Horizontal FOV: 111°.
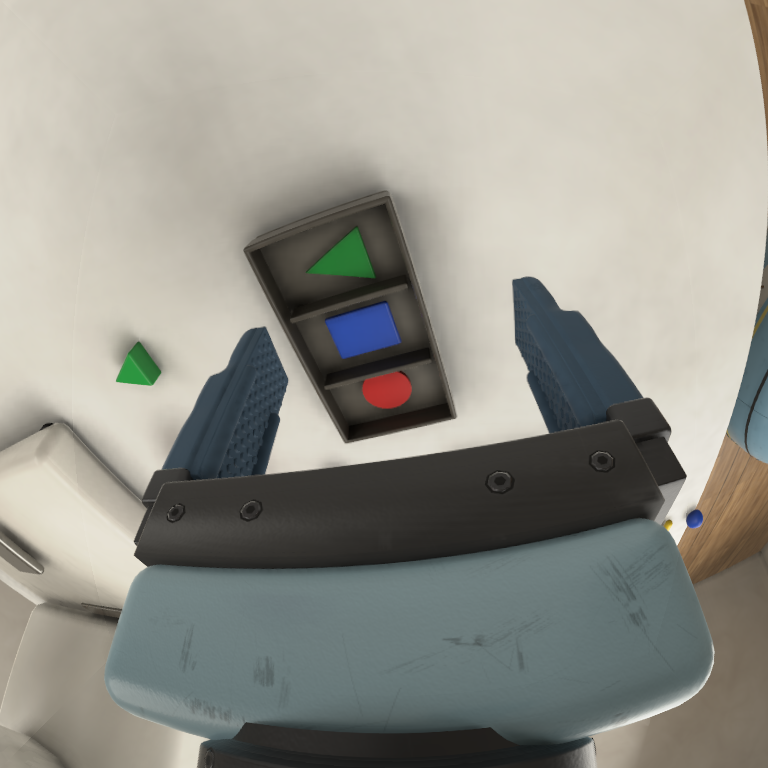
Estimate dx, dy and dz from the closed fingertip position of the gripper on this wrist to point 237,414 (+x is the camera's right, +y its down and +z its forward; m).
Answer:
(-0.047, 0.029, -0.040)

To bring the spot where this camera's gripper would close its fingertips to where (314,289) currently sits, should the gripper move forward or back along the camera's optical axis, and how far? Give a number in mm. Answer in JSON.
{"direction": "forward", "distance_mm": 40}

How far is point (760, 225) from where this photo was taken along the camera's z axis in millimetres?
156

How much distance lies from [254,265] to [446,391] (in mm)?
118

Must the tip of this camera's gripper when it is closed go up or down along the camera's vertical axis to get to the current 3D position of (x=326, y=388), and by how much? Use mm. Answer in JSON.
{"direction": "down", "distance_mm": 23}

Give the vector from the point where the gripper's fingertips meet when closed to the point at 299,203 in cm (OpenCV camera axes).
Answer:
(-4.3, -6.4, 1.8)

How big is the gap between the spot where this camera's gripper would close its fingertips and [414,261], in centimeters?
5.6

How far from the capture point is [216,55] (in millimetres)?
123

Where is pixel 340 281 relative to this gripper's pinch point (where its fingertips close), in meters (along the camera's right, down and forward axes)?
(-0.024, -0.030, 0.037)

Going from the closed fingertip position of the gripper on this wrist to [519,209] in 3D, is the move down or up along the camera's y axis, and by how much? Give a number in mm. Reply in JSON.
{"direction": "up", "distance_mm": 64}

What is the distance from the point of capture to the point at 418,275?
0.635ft

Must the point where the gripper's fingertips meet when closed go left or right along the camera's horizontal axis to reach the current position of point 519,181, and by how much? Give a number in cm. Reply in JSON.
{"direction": "right", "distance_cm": 6.0}

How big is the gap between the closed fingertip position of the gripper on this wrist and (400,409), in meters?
0.10

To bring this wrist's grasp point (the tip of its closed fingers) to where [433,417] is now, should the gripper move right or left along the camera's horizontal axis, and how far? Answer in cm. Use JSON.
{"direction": "right", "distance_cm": 2.6}

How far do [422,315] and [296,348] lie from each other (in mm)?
65

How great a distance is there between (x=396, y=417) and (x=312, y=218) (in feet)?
0.42

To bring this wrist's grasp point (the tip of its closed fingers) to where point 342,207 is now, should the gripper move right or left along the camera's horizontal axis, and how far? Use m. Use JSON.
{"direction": "left", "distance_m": 0.021}

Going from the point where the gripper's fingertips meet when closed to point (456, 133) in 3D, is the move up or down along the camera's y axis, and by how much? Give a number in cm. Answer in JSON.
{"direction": "up", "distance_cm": 9.1}

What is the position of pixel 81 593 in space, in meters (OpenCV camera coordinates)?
(-0.465, 0.322, 0.426)

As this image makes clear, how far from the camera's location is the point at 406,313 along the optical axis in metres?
0.20
